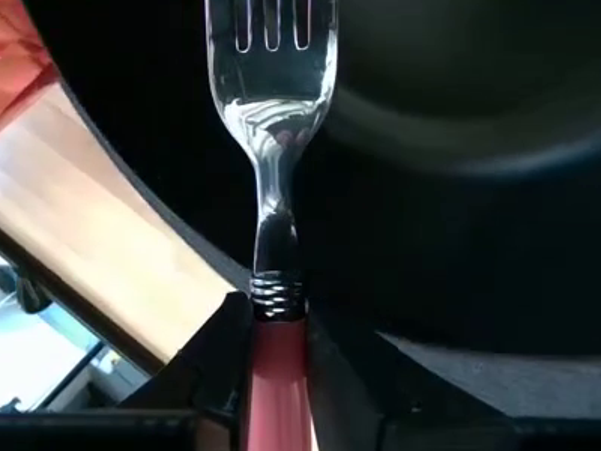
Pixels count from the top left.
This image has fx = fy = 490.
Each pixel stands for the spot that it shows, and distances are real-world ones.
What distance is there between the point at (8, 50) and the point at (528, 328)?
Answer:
19.4 centimeters
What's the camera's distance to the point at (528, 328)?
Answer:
11.4 centimeters
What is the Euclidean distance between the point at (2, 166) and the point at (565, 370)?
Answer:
41.1 centimeters
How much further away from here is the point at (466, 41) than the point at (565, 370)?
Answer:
2.2 centimeters
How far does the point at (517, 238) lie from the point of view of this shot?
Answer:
13.0 centimeters
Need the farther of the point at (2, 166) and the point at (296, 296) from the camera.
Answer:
the point at (2, 166)
